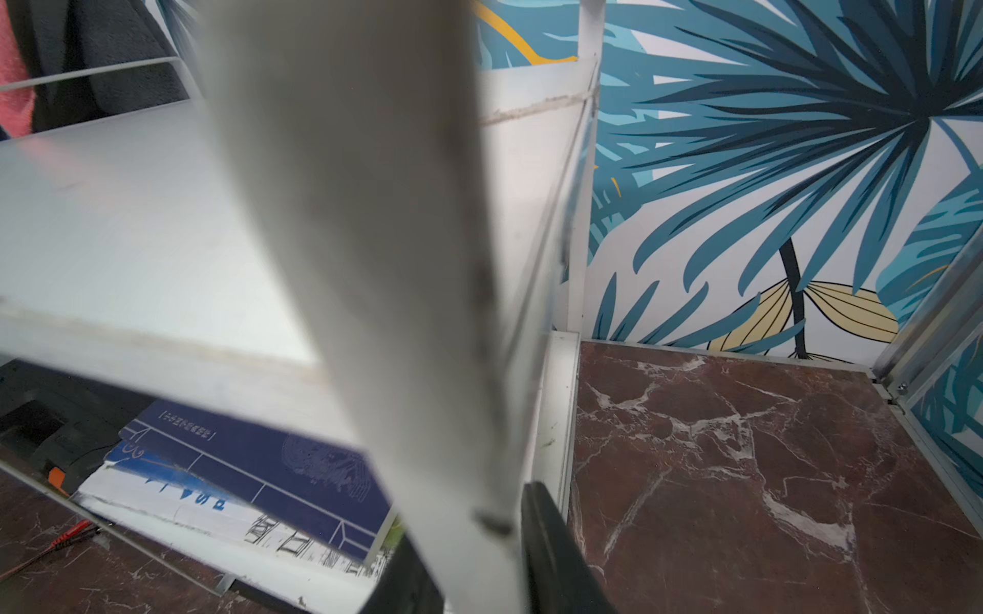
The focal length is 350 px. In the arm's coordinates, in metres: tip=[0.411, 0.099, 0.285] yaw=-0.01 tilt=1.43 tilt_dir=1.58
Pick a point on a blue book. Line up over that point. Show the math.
Blue book: pixel (305, 480)
Where the gripper would land: below the image
Gap right in the image ≈ -0.098 m
Gap up in the image ≈ 0.045 m
Image right, in the arm's axes = (cos(yaw), sin(yaw)) = (cos(-0.01), sin(-0.01)) = (1.000, -0.010)
Image up, in the arm's axes = (-sin(yaw), cos(yaw)) = (0.010, 1.000)
Move = gap right × image right + gap up × image up = -0.098 × (1.000, -0.010) + 0.045 × (0.010, 1.000) = (-0.098, 0.046) m
Goal = tip + move = (0.411, 0.099) + (-0.098, 0.046) = (0.313, 0.145) m
Distance to move = √((-0.098)² + 0.046²) = 0.108 m
Already lined up (within 0.02 m)? 0.108 ≥ 0.02, so no
